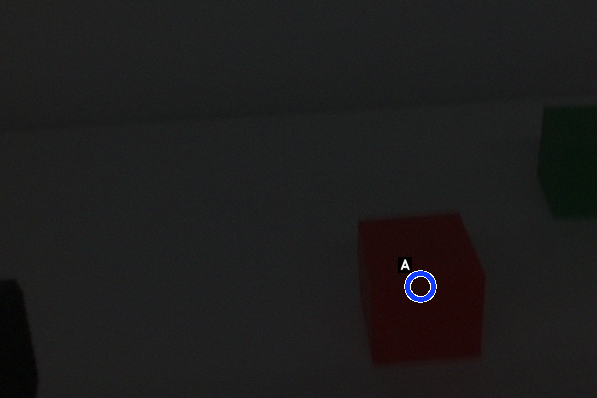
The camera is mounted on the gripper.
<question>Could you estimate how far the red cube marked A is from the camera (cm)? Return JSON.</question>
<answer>{"answer_cm": 33.3}</answer>
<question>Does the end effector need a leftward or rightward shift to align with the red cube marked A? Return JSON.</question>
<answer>{"answer": "right"}</answer>
